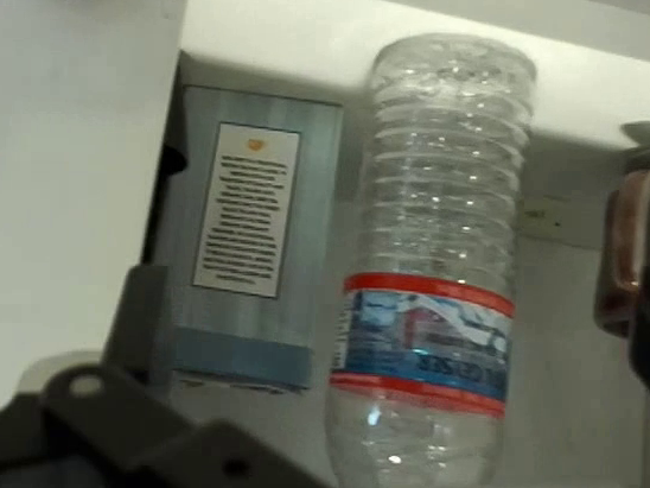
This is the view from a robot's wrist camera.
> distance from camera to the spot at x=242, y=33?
~34.3 cm
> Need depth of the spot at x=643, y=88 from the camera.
~34.9 cm
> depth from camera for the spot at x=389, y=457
~29.7 cm
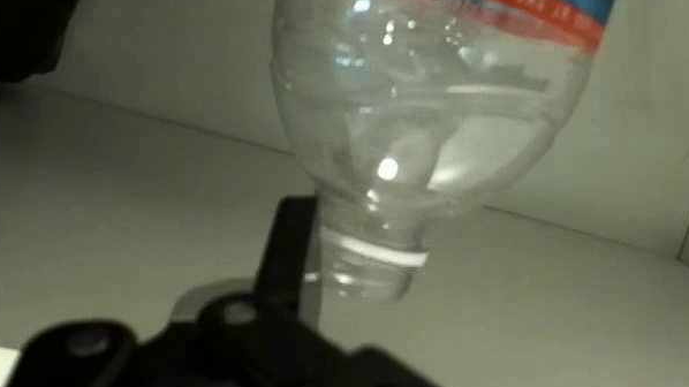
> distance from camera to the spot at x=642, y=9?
~41.3 cm
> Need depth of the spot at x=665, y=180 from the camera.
~44.2 cm
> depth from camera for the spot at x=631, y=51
~41.9 cm
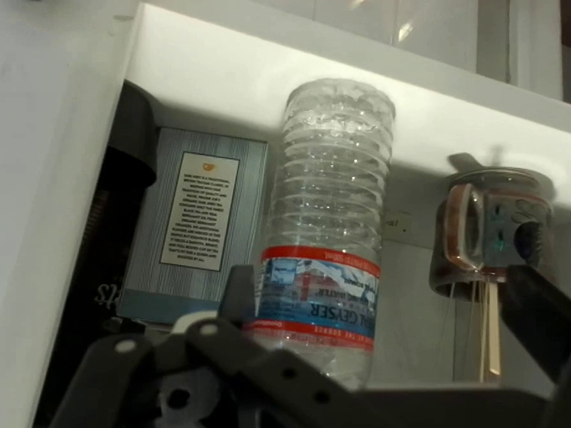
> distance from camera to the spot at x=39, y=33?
~17.7 cm
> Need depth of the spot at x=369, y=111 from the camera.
~25.1 cm
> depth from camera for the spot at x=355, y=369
~21.1 cm
